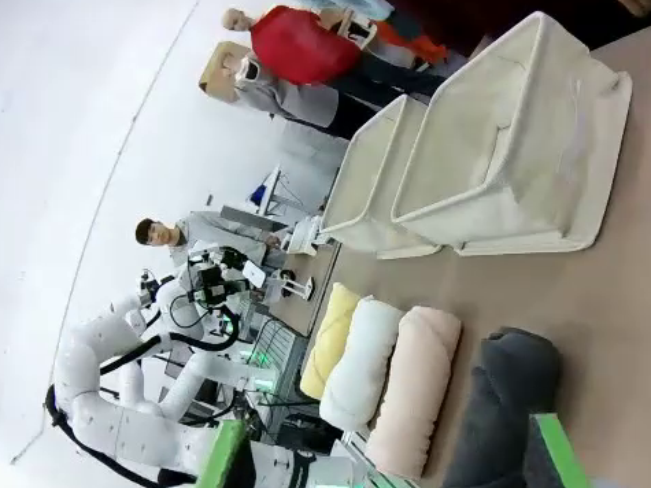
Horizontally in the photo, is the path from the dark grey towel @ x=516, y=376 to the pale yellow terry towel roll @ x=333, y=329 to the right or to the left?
left
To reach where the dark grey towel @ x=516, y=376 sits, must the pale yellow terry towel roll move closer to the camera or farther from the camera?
closer
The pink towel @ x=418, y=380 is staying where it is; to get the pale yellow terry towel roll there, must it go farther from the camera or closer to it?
closer
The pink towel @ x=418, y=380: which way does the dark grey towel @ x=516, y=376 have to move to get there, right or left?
left
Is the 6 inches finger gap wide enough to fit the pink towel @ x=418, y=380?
yes
